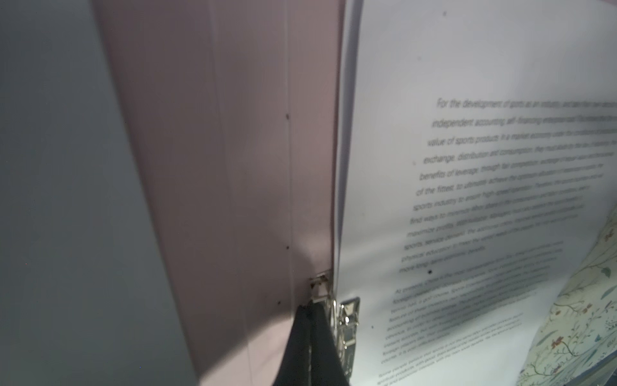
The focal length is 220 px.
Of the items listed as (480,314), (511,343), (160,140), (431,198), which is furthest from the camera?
(511,343)

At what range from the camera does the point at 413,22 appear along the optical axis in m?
0.06

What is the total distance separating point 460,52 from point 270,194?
77mm

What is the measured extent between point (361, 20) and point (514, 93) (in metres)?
0.07

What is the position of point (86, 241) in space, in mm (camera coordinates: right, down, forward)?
(-62, 13, 60)

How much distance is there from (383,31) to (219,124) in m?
0.05

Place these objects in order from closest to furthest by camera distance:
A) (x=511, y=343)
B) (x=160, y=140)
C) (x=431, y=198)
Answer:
(x=160, y=140) → (x=431, y=198) → (x=511, y=343)

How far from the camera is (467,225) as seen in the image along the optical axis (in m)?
0.11

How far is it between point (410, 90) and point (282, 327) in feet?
0.33

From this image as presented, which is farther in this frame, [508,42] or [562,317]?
[562,317]

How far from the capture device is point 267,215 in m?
0.07

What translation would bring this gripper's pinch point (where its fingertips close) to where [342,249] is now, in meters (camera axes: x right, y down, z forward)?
(0.014, -0.030, -0.006)

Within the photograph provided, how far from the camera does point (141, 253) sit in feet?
0.22

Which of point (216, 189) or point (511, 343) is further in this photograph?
point (511, 343)

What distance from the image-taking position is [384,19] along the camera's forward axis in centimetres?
6.2

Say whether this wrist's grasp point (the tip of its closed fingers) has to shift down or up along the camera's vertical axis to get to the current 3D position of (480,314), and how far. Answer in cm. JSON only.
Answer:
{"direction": "down", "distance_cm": 2.7}

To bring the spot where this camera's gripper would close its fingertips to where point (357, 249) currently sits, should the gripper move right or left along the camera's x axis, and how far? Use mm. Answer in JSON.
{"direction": "right", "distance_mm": 21}

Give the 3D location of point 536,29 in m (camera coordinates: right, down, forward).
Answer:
(0.083, -0.055, 0.078)

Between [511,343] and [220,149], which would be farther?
[511,343]

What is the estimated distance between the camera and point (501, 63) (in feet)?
0.26

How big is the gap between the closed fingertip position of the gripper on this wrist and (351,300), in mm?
22

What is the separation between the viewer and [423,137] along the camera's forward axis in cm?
8.1

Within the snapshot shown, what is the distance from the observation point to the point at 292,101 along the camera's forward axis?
0.211 ft

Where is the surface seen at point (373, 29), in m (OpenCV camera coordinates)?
(0.019, -0.044, 0.062)

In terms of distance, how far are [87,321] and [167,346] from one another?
0.088 feet

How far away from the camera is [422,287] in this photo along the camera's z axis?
0.12 m

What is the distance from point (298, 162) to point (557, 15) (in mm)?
107
